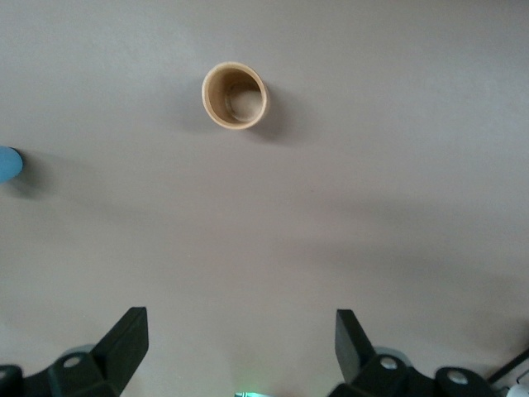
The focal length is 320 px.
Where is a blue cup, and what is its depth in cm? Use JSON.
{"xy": [11, 165], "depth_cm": 53.1}
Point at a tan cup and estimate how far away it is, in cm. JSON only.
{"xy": [234, 90], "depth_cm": 49.7}
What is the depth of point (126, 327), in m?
0.128
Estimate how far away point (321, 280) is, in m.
0.592
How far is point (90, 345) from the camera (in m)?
0.660
